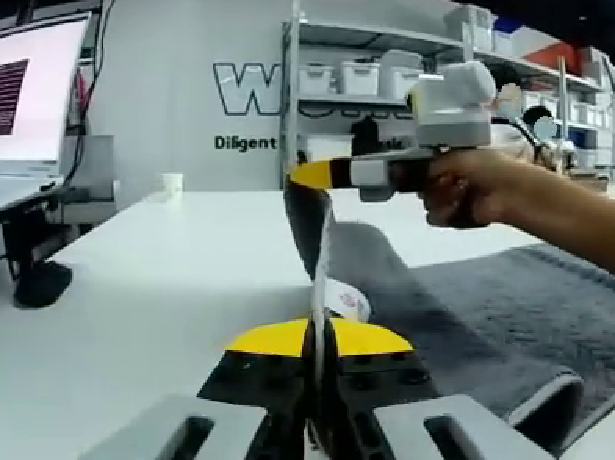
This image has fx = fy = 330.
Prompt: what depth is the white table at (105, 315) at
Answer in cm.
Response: I'd estimate 29.6 centimeters.

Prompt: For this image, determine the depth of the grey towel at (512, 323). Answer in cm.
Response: 27.4 centimeters.

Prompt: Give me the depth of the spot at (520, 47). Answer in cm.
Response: About 313.1 centimeters.

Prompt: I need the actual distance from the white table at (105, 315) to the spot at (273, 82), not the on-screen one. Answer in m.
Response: Straight line: 2.756 meters.

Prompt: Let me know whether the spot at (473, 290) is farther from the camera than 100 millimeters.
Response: yes

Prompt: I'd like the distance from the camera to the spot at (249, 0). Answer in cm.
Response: Maybe 243.4 centimeters.

